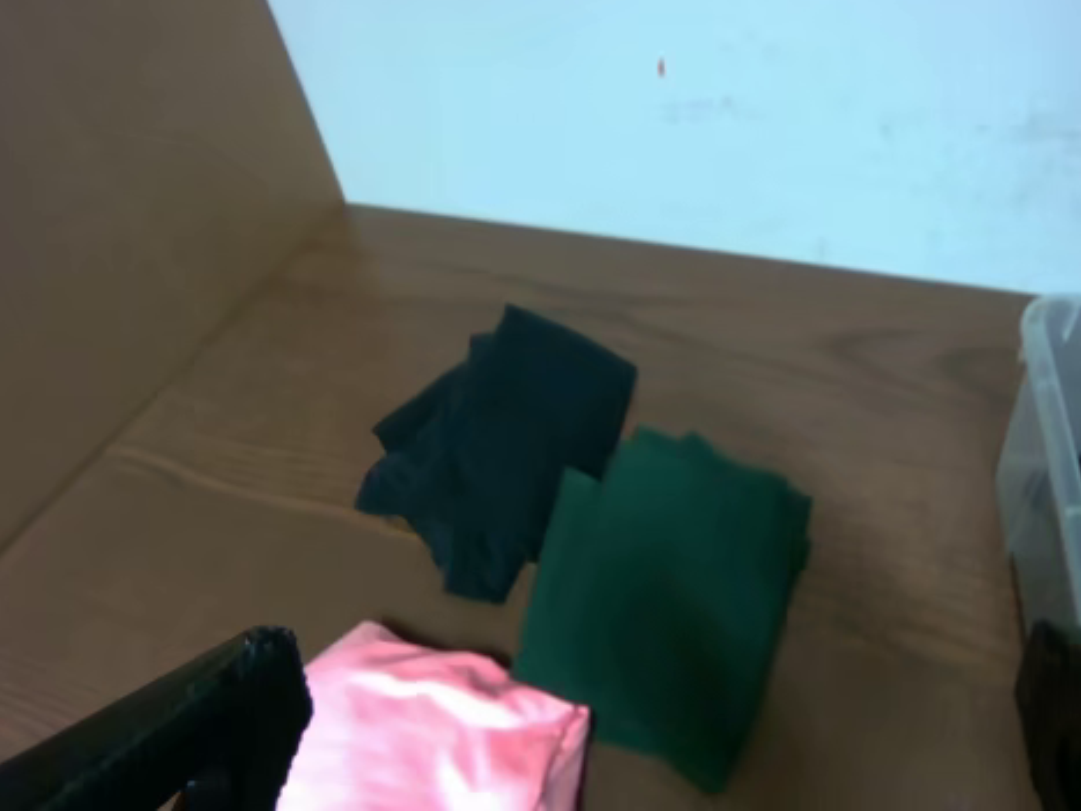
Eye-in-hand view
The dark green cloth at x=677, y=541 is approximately 13.2 cm in width.
